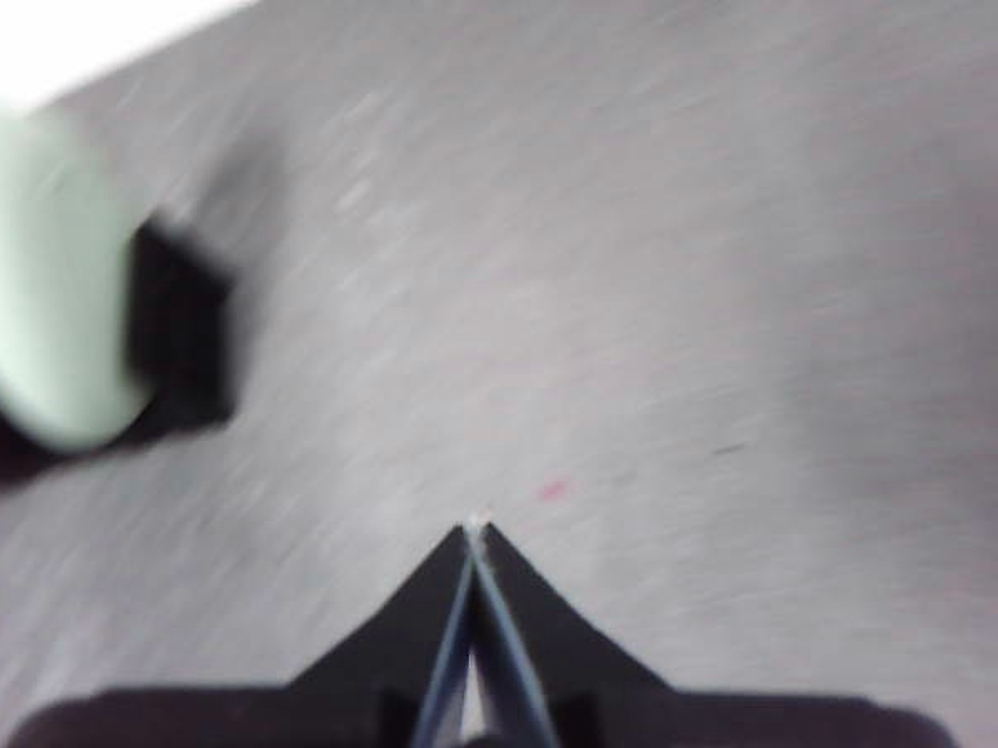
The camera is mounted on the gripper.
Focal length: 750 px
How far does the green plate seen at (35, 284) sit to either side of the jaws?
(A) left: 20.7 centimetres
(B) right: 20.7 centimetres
A

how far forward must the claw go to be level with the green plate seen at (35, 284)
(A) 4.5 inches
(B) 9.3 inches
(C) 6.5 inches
B

